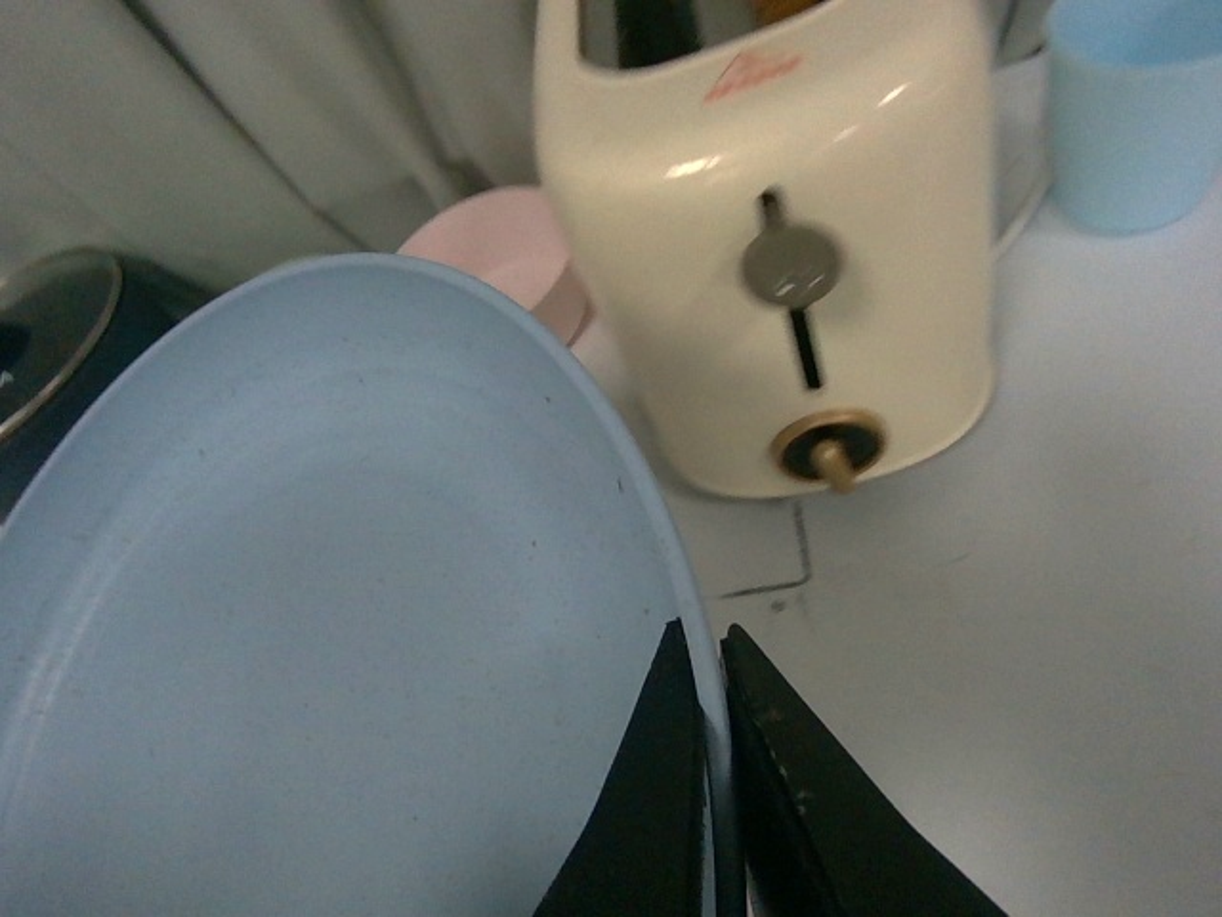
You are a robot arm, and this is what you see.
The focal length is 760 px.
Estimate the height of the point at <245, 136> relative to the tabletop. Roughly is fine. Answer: About 0.10 meters
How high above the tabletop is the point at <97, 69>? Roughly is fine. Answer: About 0.15 meters
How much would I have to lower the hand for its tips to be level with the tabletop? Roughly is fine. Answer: About 0.17 meters
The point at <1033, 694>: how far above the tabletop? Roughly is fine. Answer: About 0.00 meters
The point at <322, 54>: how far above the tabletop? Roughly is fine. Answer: About 0.13 meters
